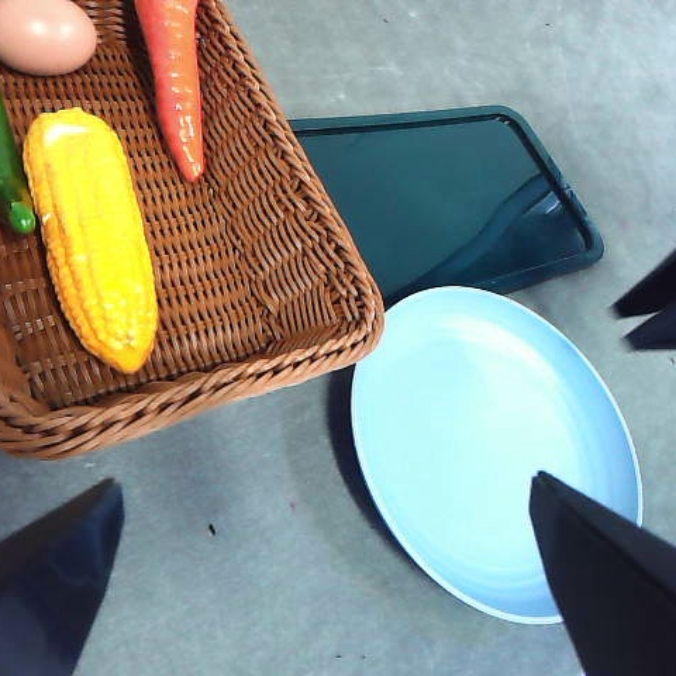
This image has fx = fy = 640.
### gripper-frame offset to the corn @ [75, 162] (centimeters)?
Left: 12.1 cm, then up: 4.3 cm, then forward: 21.0 cm.

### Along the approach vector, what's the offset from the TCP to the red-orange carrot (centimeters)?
29.9 cm.

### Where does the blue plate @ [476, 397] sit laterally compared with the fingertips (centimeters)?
Right: 9.4 cm.

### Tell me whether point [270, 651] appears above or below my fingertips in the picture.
Below.

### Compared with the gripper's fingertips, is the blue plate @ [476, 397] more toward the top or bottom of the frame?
Top.

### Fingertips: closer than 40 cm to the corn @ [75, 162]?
Yes.

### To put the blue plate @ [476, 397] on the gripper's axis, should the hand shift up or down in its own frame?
Down.

